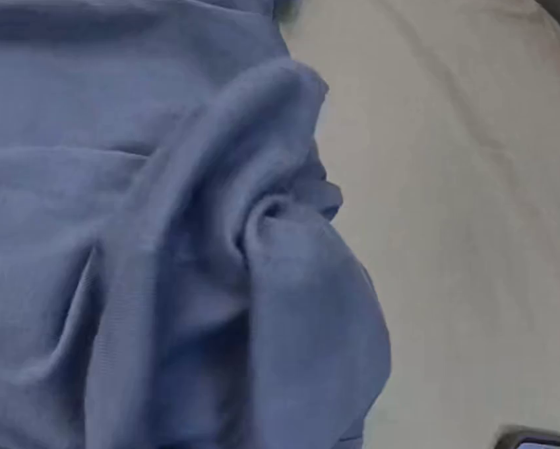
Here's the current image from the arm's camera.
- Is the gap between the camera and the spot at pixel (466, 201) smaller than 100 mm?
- Nope.
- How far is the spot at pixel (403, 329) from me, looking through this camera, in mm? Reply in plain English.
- Maybe 134 mm.
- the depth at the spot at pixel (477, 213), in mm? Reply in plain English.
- I'd say 172 mm.
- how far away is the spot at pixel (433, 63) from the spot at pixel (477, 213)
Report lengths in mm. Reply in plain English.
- Best guess: 112 mm.
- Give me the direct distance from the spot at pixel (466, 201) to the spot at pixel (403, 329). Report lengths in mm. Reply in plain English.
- My estimate is 76 mm.
